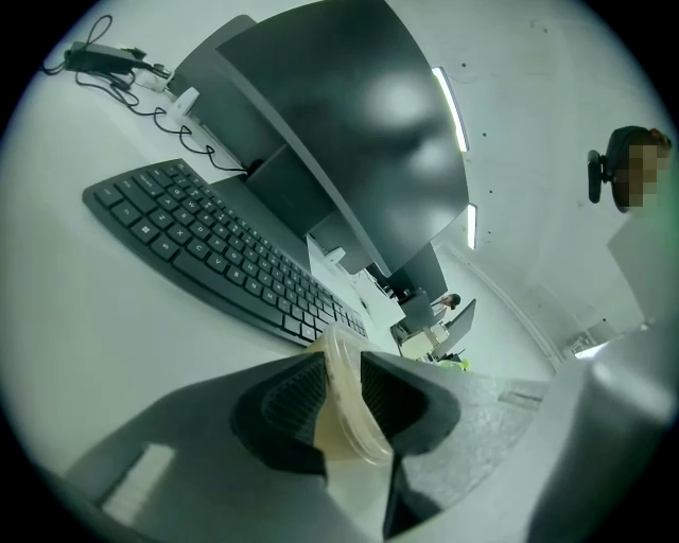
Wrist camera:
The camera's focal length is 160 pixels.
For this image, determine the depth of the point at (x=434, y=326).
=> 57 centimeters.
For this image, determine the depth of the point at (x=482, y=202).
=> 222 centimeters.
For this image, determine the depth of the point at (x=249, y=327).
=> 12 centimeters.
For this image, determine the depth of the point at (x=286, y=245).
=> 26 centimeters.
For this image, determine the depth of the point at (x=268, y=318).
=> 13 centimeters.
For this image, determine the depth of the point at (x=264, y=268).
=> 16 centimeters.
